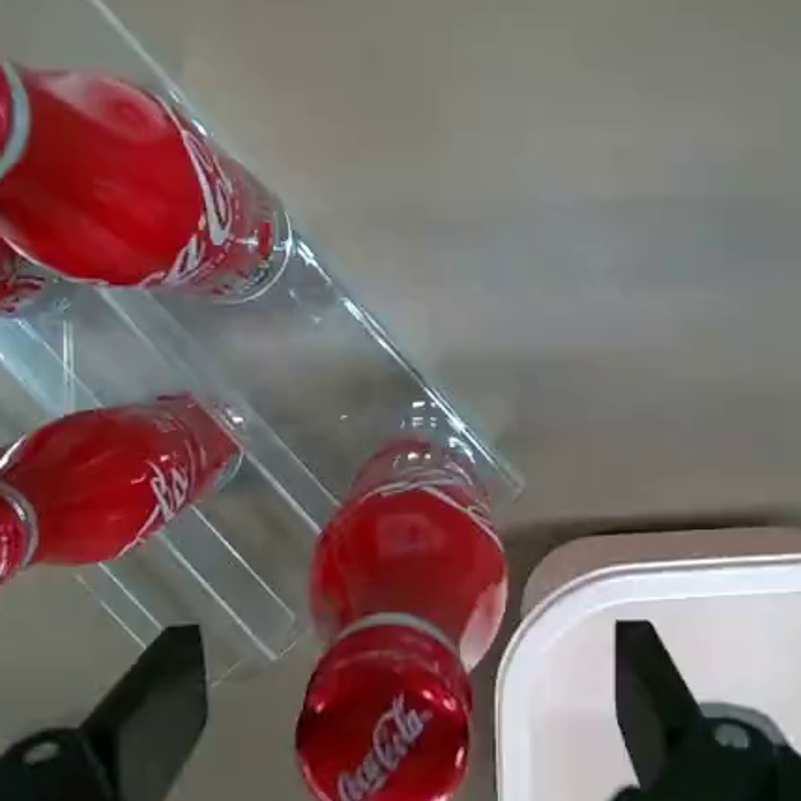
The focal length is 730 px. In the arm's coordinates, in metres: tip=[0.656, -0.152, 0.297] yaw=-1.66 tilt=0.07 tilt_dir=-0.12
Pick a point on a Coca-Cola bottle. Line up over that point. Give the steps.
Coca-Cola bottle: at (397, 633)
Spot straight below the gripper: (415, 629)
Gap right in the image ≈ -0.001 m
Gap up in the image ≈ 0.012 m
Image right, in the arm's axes = (cos(yaw), sin(yaw)) = (cos(-1.66), sin(-1.66)) = (-0.089, -0.996)
Image up, in the arm's axes = (-sin(yaw), cos(yaw)) = (0.996, -0.089)
Move = gap right * image right + gap up * image up = -0.001 * (-0.089, -0.996) + 0.012 * (0.996, -0.089) = (0.012, 0.000) m
Goal = tip + move = (0.656, -0.152) + (0.012, 0.000) = (0.668, -0.152) m
Length of the move = sqrt(0.012^2 + 0.000^2) = 0.012 m
Already lined up (within 0.02 m)? 0.012 < 0.02, so yes
